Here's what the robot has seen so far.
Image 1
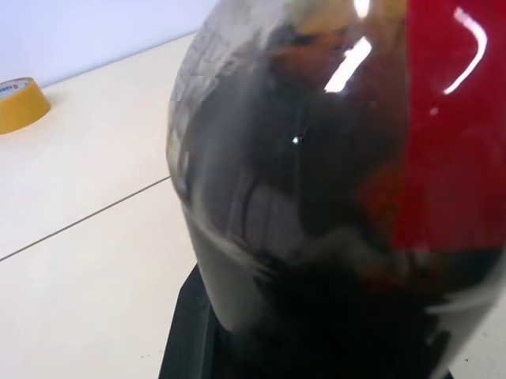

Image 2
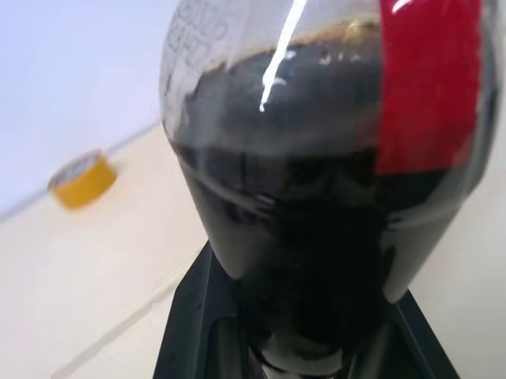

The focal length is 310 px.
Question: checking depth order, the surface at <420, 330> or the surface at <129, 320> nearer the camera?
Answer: surface at <420, 330>

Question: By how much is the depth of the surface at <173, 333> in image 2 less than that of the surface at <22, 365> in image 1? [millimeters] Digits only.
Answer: 95

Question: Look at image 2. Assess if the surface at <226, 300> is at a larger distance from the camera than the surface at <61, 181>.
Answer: no

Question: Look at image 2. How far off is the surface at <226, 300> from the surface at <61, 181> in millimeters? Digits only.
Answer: 479

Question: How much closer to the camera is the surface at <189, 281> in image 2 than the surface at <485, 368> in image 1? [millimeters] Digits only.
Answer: 52

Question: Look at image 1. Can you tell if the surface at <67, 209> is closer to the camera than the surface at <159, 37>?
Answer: yes

